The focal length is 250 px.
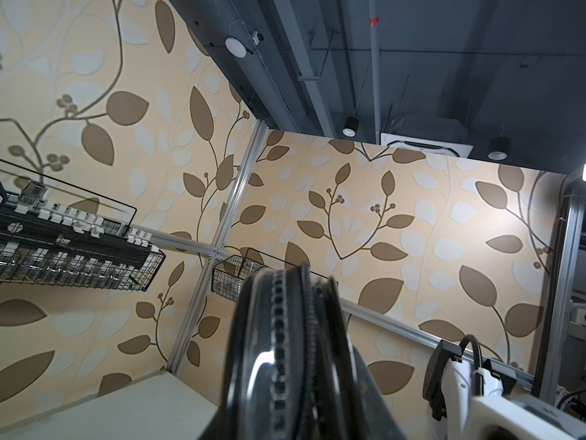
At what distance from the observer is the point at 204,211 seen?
2.913ft

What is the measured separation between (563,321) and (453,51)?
2797mm

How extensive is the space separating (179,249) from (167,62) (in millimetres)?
510

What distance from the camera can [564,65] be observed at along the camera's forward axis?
2.111 meters

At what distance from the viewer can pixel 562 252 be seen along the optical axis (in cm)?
58.2

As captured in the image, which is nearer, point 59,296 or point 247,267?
point 59,296

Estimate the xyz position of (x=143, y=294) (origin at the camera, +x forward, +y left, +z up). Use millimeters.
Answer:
(754, 443, -208)

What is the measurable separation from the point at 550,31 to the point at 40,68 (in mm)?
3282

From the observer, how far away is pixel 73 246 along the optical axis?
42.6 centimetres

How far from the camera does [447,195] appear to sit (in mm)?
738

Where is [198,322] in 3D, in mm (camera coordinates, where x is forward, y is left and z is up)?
(943, 353, -360)

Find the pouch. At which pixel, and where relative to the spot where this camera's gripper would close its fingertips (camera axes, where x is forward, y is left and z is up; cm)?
[289, 362], offset (-2.8, 0.6, 1.4)

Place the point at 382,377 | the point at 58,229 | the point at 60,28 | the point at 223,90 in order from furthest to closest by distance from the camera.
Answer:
the point at 223,90 → the point at 382,377 → the point at 60,28 → the point at 58,229

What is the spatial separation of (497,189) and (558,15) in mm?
2415

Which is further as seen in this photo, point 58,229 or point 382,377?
point 382,377

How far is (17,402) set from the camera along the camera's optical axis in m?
0.541

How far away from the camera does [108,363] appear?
702 mm

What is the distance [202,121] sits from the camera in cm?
79.4
